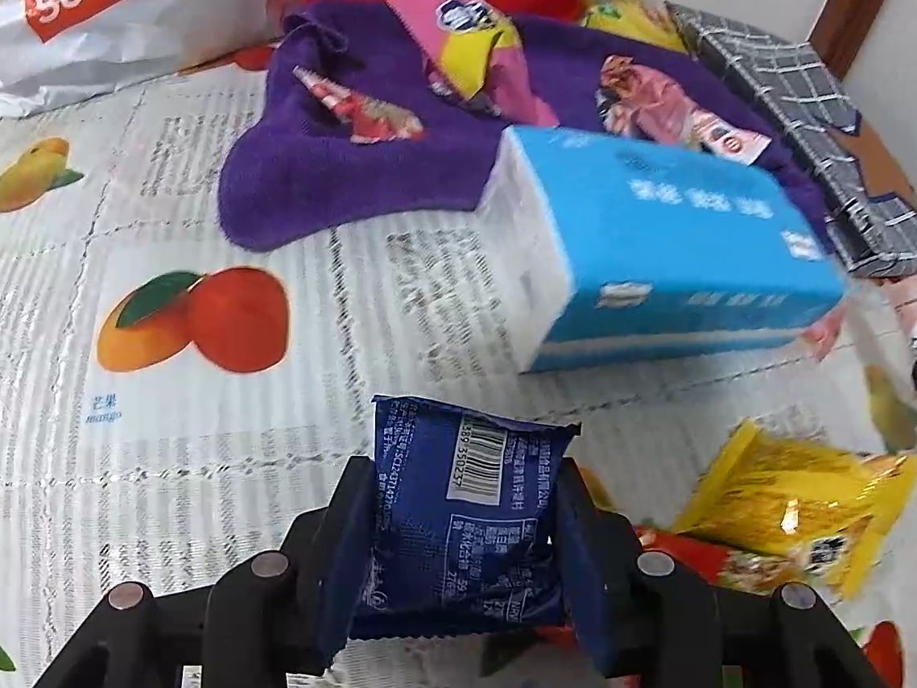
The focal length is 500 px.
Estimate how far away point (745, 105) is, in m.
0.317
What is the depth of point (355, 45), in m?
0.308
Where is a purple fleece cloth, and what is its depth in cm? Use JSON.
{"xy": [292, 179], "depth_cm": 19.0}
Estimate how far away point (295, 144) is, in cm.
18.7
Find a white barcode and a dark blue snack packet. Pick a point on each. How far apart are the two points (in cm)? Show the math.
White barcode: pixel (480, 445), depth ≈ 11.6 cm
Dark blue snack packet: pixel (462, 553), depth ≈ 9.9 cm
Offset in the image plane ≈ 2.1 cm
Depth offset = 11.6 - 9.9 = 1.7 cm
Straight-line distance = √(offset in the image plane² + depth offset²) = √(2.1² + 1.7²) = 2.7 cm
